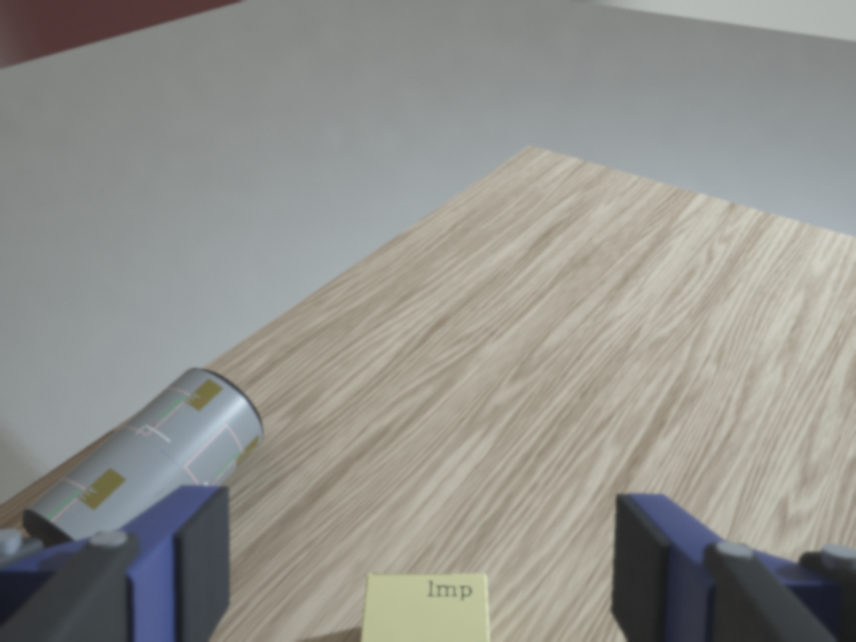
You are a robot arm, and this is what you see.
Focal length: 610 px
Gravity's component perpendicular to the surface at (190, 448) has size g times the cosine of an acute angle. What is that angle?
48 degrees
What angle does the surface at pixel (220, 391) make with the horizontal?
26 degrees
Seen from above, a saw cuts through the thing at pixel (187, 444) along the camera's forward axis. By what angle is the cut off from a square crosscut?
61 degrees
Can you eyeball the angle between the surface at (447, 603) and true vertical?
90 degrees
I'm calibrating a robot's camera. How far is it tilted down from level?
41 degrees
